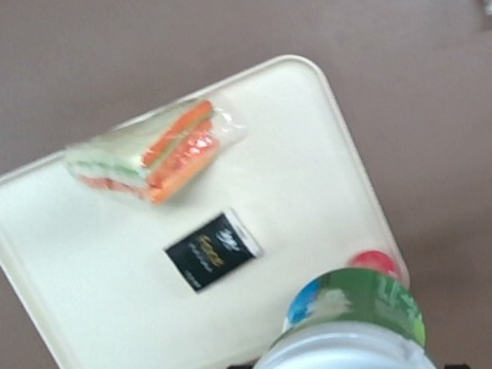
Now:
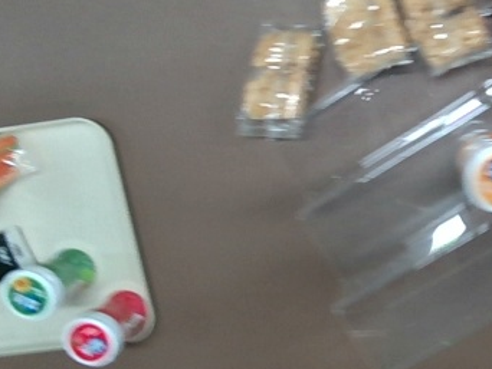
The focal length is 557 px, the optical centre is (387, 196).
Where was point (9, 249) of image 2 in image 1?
[233, 231]
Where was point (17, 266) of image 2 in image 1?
[245, 250]
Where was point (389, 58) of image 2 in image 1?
out of view
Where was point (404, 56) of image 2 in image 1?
out of view
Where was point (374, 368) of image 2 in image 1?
out of view
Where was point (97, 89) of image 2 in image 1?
[294, 19]
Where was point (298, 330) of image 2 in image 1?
out of view
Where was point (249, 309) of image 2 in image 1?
out of view
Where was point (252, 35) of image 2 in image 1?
out of view
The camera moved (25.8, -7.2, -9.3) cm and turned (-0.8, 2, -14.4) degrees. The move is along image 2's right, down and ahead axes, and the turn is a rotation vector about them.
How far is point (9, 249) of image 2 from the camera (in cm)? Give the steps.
Same point in image 1: (233, 231)
Lens distortion: too large to triangulate
Depth by eye: about 61.7 cm
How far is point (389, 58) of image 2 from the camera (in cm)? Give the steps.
Same point in image 1: out of view, so can't triangulate
Depth by eye: about 53.6 cm
